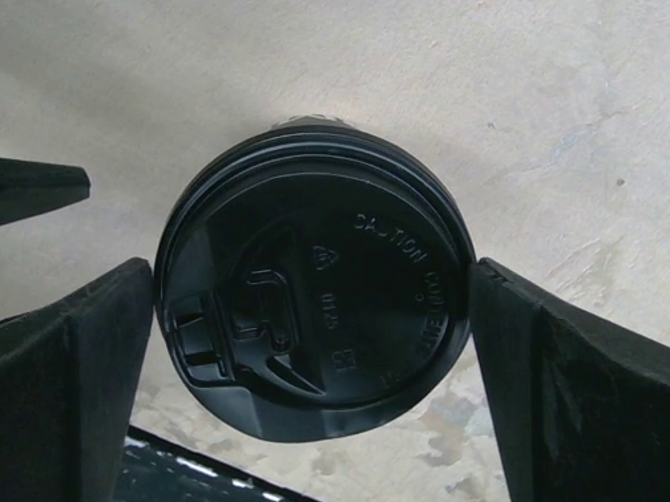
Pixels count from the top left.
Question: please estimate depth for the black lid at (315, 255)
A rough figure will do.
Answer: 6 inches

